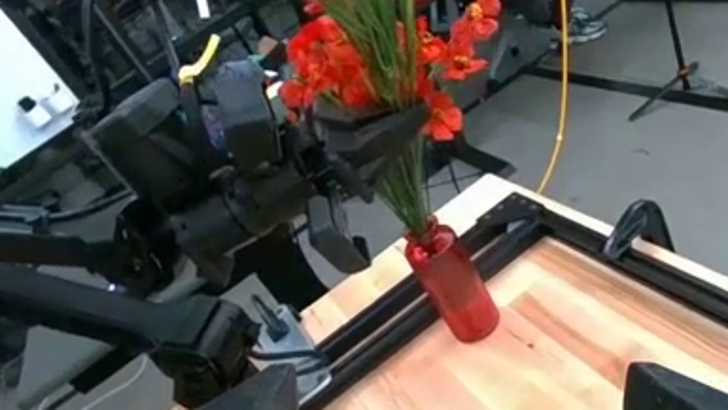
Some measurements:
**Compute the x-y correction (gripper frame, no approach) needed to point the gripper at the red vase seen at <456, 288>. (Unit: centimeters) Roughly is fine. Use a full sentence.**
The alignment correction needed for the red vase seen at <456, 288> in the gripper's own frame is 2 centimeters to the right and 14 centimeters down.

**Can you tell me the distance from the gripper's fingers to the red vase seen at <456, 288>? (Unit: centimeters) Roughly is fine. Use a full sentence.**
The gap between the jaw tips and the red vase seen at <456, 288> is about 44 centimeters.

